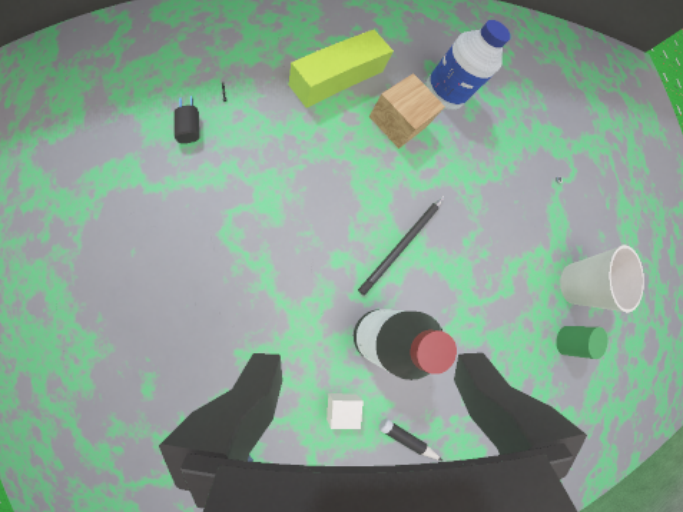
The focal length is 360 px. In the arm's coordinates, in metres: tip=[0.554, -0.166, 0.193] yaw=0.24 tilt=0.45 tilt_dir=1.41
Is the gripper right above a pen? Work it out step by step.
Pen: at (400, 248)
Spot straight below the gripper: (306, 325)
Gap right in the image ≈ 0.095 m
Gap up in the image ≈ 0.081 m
Image right, in the arm's axes = (cos(yaw), sin(yaw)) = (cos(0.24), sin(0.24)) = (0.971, 0.238)
Image up, in the arm's axes = (-sin(yaw), cos(yaw)) = (-0.238, 0.971)
Move = gap right · image right + gap up · image up = 0.095 · (0.971, 0.238) + 0.081 · (-0.238, 0.971) = (0.073, 0.101) m
Goal = tip + move = (0.554, -0.166) + (0.073, 0.101) = (0.627, -0.065) m
Distance to move = √(0.073² + 0.101²) = 0.125 m
Lined up (within 0.02 m)? 0.125 ≥ 0.02, so no
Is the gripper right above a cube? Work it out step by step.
Cube: at (344, 411)
Spot straight below the gripper: (306, 325)
Gap right in the image ≈ 0.033 m
Gap up in the image ≈ -0.082 m
Image right, in the arm's axes = (cos(yaw), sin(yaw)) = (cos(0.24), sin(0.24)) = (0.971, 0.238)
Image up, in the arm's axes = (-sin(yaw), cos(yaw)) = (-0.238, 0.971)
Move = gap right · image right + gap up · image up = 0.033 · (0.971, 0.238) + (-0.082) · (-0.238, 0.971) = (0.052, -0.072) m
Goal = tip + move = (0.554, -0.166) + (0.052, -0.072) = (0.606, -0.238) m
Distance to move = √(0.052² + (-0.072)²) = 0.089 m
Lined up (within 0.02 m)? 0.089 ≥ 0.02, so no
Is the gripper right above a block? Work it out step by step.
Block: at (338, 67)
Spot straight below the gripper: (306, 325)
Gap right in the image ≈ 0.019 m
Gap up in the image ≈ 0.268 m
Image right, in the arm's axes = (cos(yaw), sin(yaw)) = (cos(0.24), sin(0.24)) = (0.971, 0.238)
Image up, in the arm's axes = (-sin(yaw), cos(yaw)) = (-0.238, 0.971)
Move = gap right · image right + gap up · image up = 0.019 · (0.971, 0.238) + 0.268 · (-0.238, 0.971) = (-0.045, 0.265) m
Goal = tip + move = (0.554, -0.166) + (-0.045, 0.265) = (0.509, 0.099) m
Distance to move = √((-0.045)² + 0.265²) = 0.269 m
Lined up (within 0.02 m)? 0.269 ≥ 0.02, so no
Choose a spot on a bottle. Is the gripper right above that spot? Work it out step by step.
Bottle: at (404, 343)
Spot straight below the gripper: (306, 325)
Gap right in the image ≈ 0.059 m
Gap up in the image ≈ -0.006 m
Image right, in the arm's axes = (cos(yaw), sin(yaw)) = (cos(0.24), sin(0.24)) = (0.971, 0.238)
Image up, in the arm's axes = (-sin(yaw), cos(yaw)) = (-0.238, 0.971)
Move = gap right · image right + gap up · image up = 0.059 · (0.971, 0.238) + (-0.006) · (-0.238, 0.971) = (0.059, 0.008) m
Goal = tip + move = (0.554, -0.166) + (0.059, 0.008) = (0.613, -0.158) m
Distance to move = √(0.059² + 0.008²) = 0.060 m
Lined up (within 0.02 m)? 0.060 ≥ 0.02, so no
